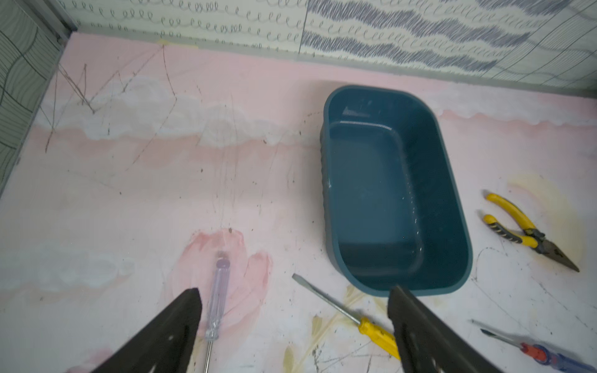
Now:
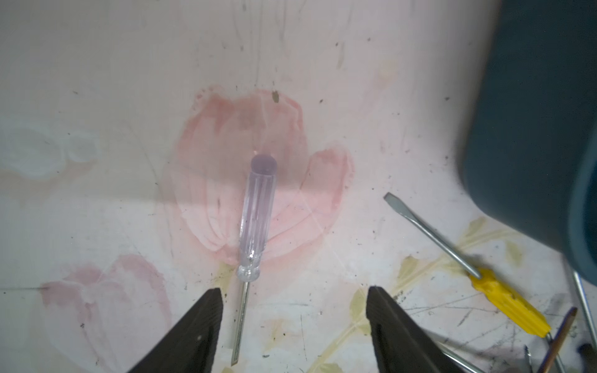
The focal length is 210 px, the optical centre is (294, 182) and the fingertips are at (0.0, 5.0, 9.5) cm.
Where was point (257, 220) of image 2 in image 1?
[217, 298]
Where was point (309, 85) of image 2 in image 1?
[246, 223]
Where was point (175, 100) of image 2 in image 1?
[181, 237]
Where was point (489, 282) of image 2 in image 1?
[364, 324]
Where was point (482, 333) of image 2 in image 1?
out of view
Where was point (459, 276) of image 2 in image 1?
[352, 327]
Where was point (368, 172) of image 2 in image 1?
[280, 262]
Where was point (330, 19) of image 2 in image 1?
[254, 196]
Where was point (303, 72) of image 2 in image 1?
[243, 218]
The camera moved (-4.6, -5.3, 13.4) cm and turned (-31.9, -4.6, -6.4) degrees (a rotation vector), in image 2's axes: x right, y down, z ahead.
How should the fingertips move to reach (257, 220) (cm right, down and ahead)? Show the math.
Match in image 1: (217, 298)
Lens distortion: small, but non-square pixels can throw off triangulation
Depth: about 13.9 cm
Right of the camera = (x - centre x) * depth / focal length = (257 - 294) * 13.9 / 210 = -2.4 cm
Down from the camera = (y - centre y) * depth / focal length = (220 - 182) * 13.9 / 210 = 2.5 cm
From the fingertips = (right, down, depth) - fingertips = (-2.4, 2.5, 13.9) - (0.0, 5.0, 9.5) = (-2.4, -2.5, 4.4) cm
Would closing now pinch that exact spot? no
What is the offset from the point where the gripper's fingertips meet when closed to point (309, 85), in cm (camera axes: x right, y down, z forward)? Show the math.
Match in image 1: (246, 223)
Lens distortion: small
Without the rotation = (246, 223) rotated by (31.9, 4.6, 6.4) degrees = (264, 97)
Shift in x = 264 - 309 = -45 px
Pixels from centre = 264 - 294 = -30 px
Depth = (focal length * move right - pixels from centre * move ahead) / shift = (210 * (-4.6) - (-30) * 13.4) / (-45) = (-966 - (-402)) / (-45) = -564 / (-45) = 12.5 cm
Right of the camera: about 0.9 cm
Down from the camera: about -5.4 cm
From the fingertips = (right, down, depth) - fingertips = (0.9, -5.4, 12.5) - (0.0, 5.0, 9.5) = (0.9, -10.4, 3.0) cm
Would closing now pinch that exact spot? no
